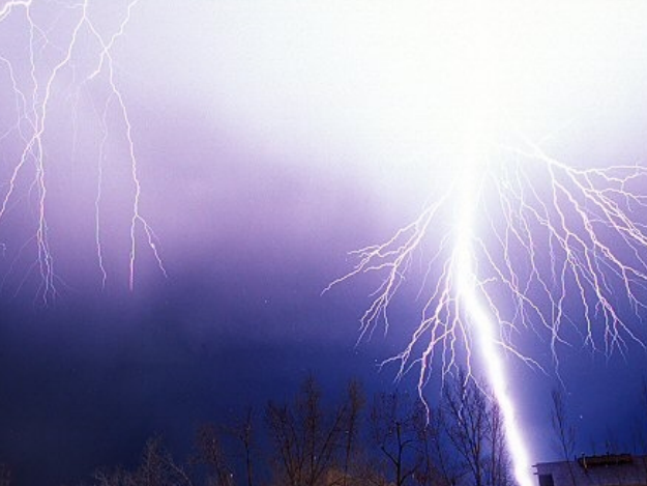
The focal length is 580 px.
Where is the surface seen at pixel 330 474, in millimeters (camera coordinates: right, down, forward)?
(622, 21134, 51007)

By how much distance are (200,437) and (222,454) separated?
282 cm

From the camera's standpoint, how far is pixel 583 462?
150ft

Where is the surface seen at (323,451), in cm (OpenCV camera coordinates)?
(-3, 1805, 4835)

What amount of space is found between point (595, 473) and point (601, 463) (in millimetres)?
1891

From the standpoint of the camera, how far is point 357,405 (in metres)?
50.0

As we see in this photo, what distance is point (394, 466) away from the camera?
48746mm

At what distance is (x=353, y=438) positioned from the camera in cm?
5030

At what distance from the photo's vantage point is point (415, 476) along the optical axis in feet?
164

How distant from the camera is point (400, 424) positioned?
1907 inches

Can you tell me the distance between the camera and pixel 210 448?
175 feet

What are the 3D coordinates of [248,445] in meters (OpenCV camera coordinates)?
(-6.94, 18.99, 52.28)

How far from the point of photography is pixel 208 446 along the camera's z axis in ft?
176

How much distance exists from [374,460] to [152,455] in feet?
71.3

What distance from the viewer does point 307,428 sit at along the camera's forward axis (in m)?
48.7
